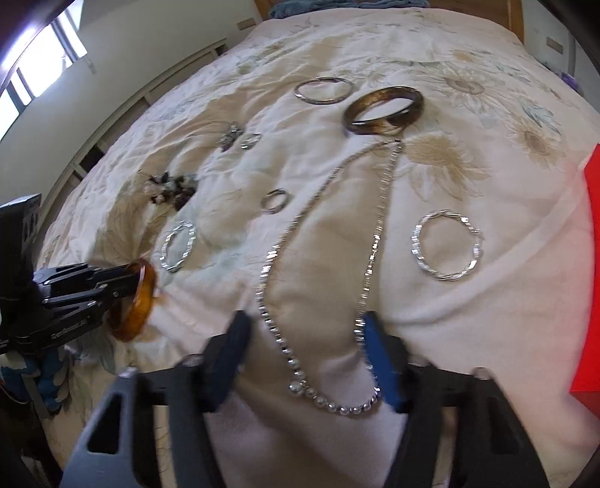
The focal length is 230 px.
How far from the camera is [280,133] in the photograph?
18.6 cm

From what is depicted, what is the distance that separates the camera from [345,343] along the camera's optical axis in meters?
0.102

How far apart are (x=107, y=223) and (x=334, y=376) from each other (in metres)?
0.259

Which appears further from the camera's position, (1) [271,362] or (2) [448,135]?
(2) [448,135]

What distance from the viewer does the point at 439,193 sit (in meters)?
0.117

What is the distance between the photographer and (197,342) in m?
0.107

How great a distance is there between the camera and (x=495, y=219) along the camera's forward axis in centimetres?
9.9

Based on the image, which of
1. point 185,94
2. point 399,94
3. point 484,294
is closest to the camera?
point 484,294

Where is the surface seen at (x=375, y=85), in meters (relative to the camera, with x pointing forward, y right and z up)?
(0.194, 0.077, 0.187)

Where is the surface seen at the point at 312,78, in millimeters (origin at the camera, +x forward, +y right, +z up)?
(241, 9, 236)

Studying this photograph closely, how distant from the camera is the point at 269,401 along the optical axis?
0.292ft

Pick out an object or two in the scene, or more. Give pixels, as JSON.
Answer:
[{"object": "silver bead necklace", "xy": [326, 247]}]

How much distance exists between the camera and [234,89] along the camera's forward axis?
0.238m

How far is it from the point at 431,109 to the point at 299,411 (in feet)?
0.742

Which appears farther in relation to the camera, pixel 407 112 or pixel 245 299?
pixel 407 112

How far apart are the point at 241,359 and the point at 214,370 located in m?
0.023

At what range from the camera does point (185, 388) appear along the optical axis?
5.8cm

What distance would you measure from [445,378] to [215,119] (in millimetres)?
313
